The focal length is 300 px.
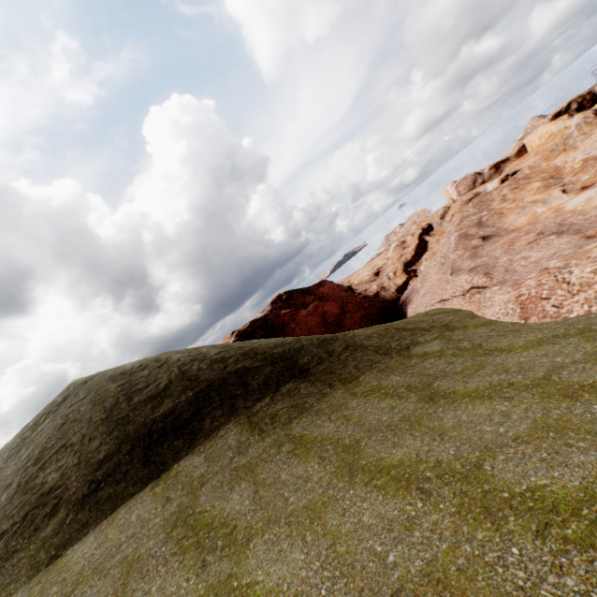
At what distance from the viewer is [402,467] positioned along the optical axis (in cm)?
570

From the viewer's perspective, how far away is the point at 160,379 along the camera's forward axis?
45.9 feet

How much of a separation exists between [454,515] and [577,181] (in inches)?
1130

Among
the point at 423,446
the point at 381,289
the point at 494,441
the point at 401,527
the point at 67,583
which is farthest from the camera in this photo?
the point at 381,289

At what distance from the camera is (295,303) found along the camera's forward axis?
1212 inches

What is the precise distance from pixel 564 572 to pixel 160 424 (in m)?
11.7

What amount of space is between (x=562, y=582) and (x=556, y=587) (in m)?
0.07

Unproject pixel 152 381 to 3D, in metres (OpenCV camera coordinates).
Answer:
(-6.82, 3.91, 14.03)

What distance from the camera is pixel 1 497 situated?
34.5ft

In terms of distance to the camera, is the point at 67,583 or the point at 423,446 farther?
the point at 67,583

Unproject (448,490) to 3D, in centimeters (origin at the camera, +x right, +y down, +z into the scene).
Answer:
(231, 296, 459)

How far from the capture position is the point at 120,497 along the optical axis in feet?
29.8

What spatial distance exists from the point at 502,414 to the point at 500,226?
73.9 ft

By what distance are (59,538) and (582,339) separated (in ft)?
49.6

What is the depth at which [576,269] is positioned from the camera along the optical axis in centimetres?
1030

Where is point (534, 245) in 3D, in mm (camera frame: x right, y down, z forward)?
(11858, -2627, 15025)

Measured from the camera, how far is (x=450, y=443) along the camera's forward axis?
19.1ft

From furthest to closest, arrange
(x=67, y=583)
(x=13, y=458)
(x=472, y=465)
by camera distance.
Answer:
1. (x=13, y=458)
2. (x=67, y=583)
3. (x=472, y=465)

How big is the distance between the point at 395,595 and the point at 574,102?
8522 centimetres

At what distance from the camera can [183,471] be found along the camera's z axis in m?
9.15

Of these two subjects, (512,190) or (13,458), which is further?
(512,190)

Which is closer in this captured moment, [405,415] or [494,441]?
[494,441]

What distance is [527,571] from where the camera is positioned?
287 centimetres
